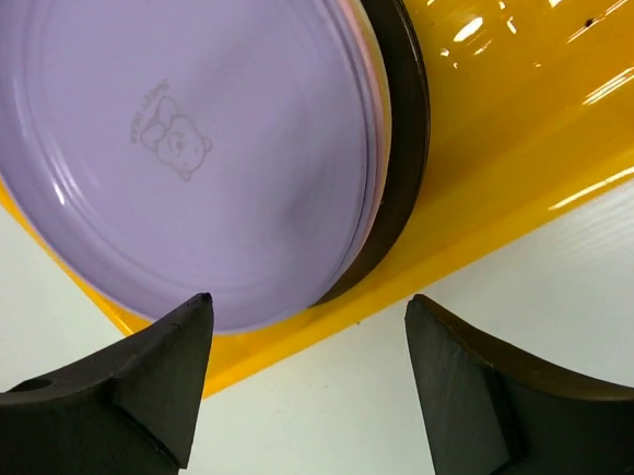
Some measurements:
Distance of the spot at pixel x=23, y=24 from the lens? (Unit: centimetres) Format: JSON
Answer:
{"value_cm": 19.0}
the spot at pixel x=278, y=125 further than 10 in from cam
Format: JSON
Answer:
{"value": false}
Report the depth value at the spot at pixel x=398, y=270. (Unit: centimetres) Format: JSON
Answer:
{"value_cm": 20.4}
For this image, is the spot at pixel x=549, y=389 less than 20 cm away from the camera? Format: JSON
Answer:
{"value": true}
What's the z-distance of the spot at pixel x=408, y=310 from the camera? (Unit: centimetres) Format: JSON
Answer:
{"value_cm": 14.8}
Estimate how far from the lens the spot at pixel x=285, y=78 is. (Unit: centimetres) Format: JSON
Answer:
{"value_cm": 16.5}
